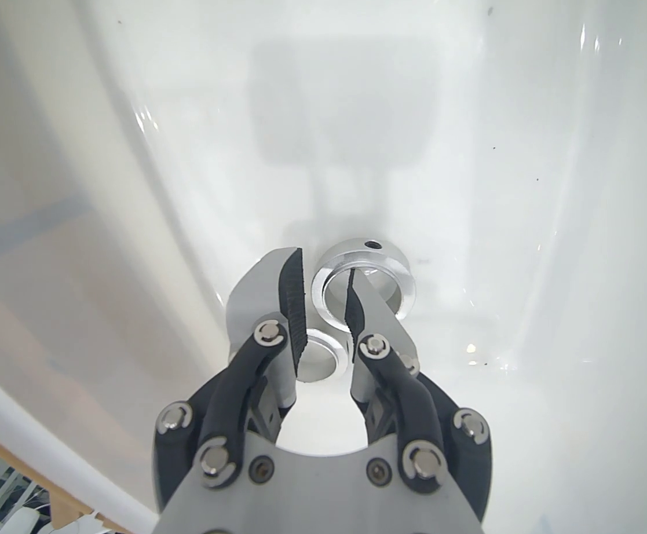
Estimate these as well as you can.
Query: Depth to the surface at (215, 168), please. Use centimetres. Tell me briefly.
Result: Somewhere near 12.2 centimeters.
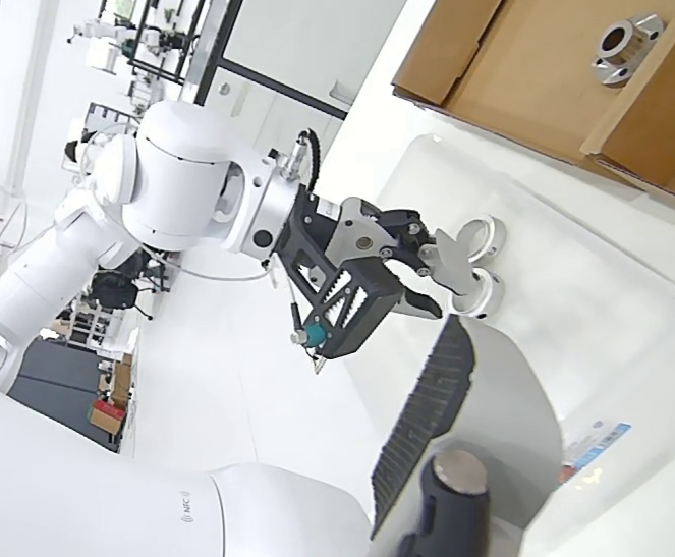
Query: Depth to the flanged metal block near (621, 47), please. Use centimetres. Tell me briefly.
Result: Somewhere near 43.6 centimeters.
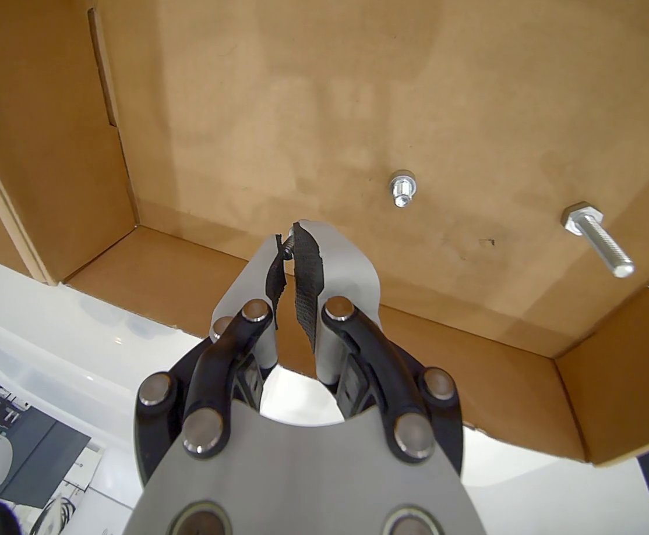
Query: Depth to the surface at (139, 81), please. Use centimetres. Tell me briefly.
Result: Somewhere near 12.6 centimeters.
